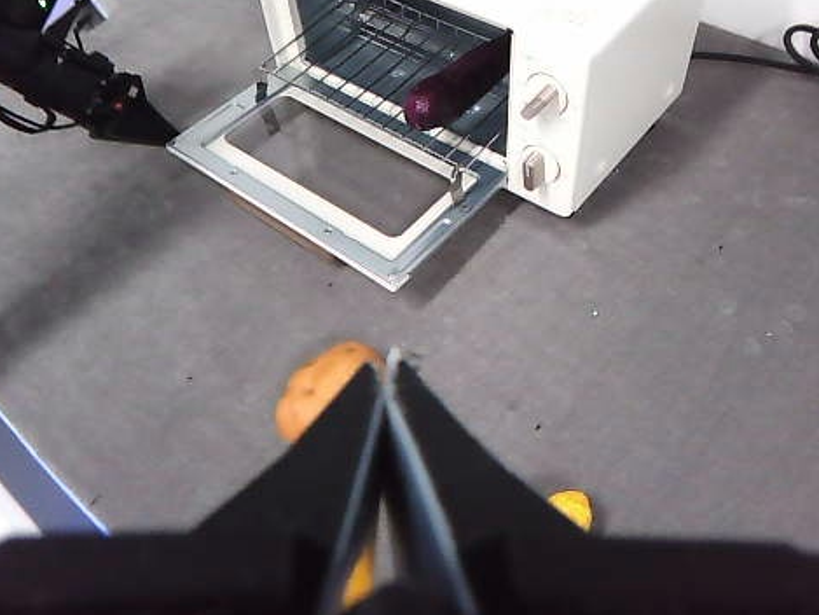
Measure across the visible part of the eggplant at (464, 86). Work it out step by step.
Real span ≈ 3.9 cm
Edges: (450, 64), (474, 102)
Apparent span = √((474 - 450)² + (102 - 64)²) = 45 px
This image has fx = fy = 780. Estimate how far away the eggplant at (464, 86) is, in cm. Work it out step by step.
Depth = focal length × real span / apparent span = 780 × 3.9 / 45 = 67.6 cm
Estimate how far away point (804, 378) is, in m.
0.594
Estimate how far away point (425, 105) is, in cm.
64.6
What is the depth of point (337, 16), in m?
0.800
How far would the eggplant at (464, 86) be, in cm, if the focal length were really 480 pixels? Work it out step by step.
Depth = focal length × real span / apparent span = 480 × 3.9 / 45 = 41.6 cm
